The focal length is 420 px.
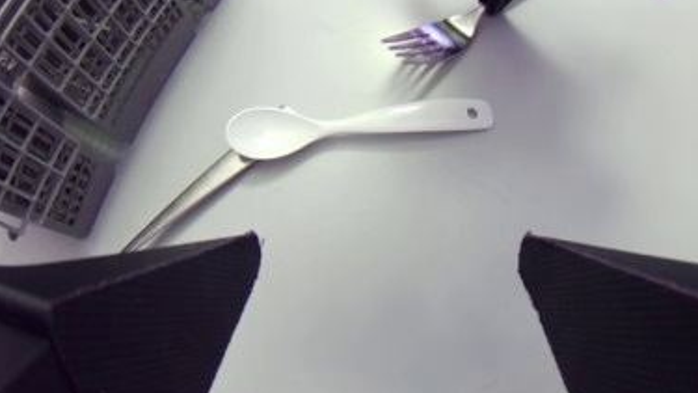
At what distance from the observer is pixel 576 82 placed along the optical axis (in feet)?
0.661

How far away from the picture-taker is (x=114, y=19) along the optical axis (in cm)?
16.4

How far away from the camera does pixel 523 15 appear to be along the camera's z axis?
217 mm

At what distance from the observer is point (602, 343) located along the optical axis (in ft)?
0.209

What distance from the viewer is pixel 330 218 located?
0.648ft

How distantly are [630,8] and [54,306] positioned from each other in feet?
1.013

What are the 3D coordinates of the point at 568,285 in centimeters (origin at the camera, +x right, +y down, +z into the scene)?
(4.5, 2.0, 7.8)

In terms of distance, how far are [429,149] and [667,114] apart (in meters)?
0.146

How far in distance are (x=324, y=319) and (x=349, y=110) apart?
0.339 feet

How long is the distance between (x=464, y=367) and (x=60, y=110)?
21.8 centimetres

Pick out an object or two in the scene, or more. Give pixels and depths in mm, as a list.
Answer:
- white spoon (352, 125): 202 mm
- metal utensil (185, 200): 205 mm

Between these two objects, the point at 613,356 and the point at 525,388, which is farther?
the point at 525,388

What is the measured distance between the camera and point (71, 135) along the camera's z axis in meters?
0.175

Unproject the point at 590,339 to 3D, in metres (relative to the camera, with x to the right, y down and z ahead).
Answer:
(0.044, 0.029, 0.067)

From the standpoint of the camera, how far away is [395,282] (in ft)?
0.611

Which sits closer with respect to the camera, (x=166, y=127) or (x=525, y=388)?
(x=525, y=388)

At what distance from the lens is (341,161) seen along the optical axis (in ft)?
0.672

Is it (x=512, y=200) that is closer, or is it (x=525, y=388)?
(x=525, y=388)
